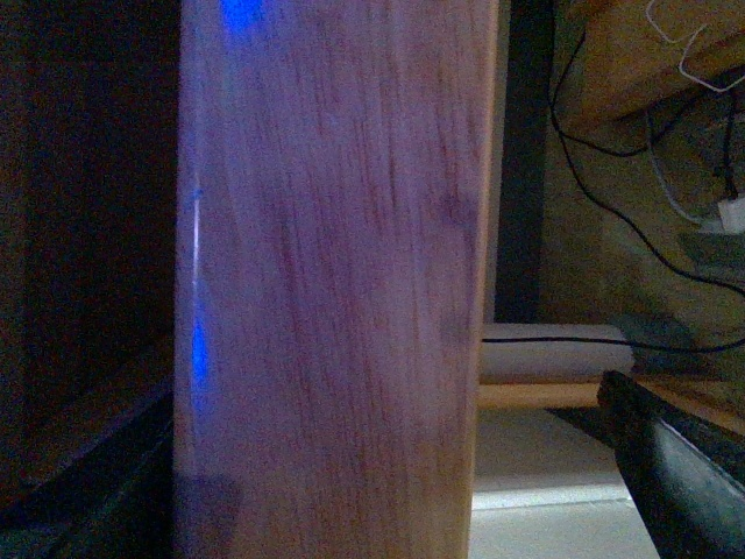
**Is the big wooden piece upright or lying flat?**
It appears upright, with its long sides running vertically in the view.

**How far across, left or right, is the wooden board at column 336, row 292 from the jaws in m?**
Left 0.014m.

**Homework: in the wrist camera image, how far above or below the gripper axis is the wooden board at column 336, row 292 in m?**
Up 0.033m.

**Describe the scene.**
A glossy piece of wood with visible grain fills the middle of a dim, grainy view, with blue light reflecting off its left side. Dark gripper fingers show at the lower left and right. Behind it on the right are loose black and white cables, a pale cylindrical object and some wooden surfaces.

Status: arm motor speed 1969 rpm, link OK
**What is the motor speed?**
The arm motor speed is 1969 rpm.

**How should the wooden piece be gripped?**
Grip it evenly on its two long sides, firmly enough that its smooth, glossy surface doesn't slip.

